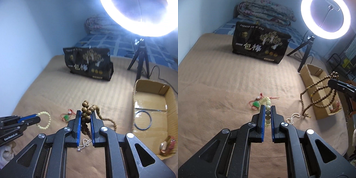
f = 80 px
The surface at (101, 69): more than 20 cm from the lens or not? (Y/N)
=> Y
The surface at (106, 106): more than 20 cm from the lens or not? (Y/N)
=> Y
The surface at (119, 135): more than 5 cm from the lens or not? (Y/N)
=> Y
